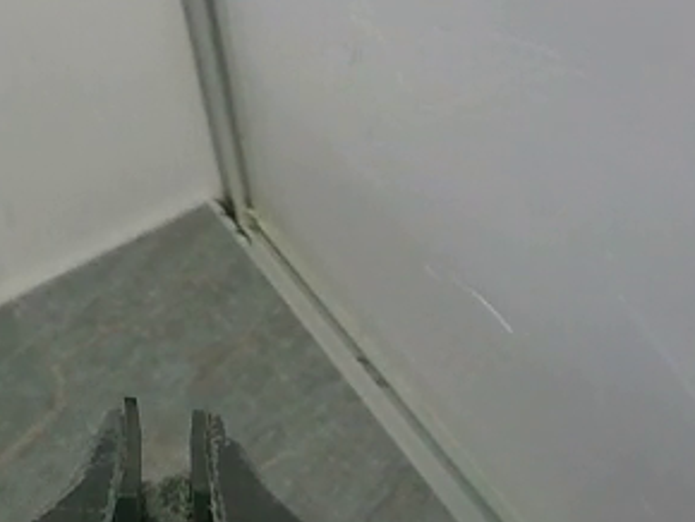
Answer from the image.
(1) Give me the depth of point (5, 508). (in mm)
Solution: 714 mm
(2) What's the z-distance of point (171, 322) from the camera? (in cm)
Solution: 82.6 cm
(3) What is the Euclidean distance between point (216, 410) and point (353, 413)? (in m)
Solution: 0.111 m
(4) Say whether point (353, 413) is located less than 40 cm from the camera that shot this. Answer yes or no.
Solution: No
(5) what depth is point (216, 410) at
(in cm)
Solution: 76.5 cm
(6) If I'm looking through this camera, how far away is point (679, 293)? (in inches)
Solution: 17.5 in
